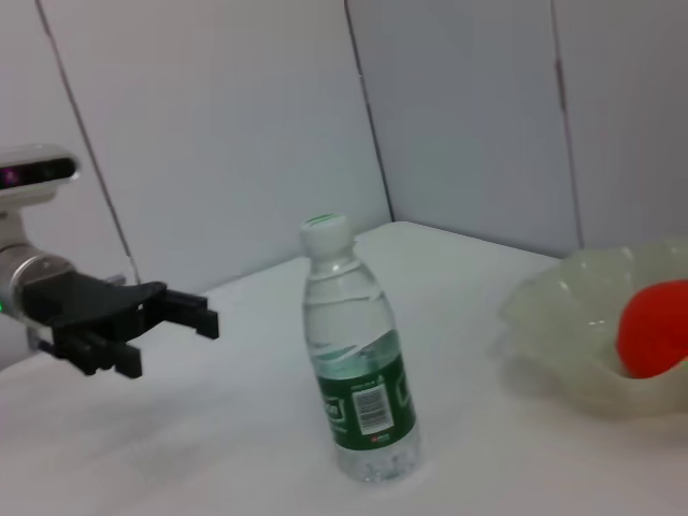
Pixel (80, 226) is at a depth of 83.4 centimeters.
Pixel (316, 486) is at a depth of 45.0 centimeters.
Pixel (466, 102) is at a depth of 78.6 centimeters.
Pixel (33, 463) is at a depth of 57.5 centimeters.
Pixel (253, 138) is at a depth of 91.6 centimeters.
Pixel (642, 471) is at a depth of 38.8 centimeters.
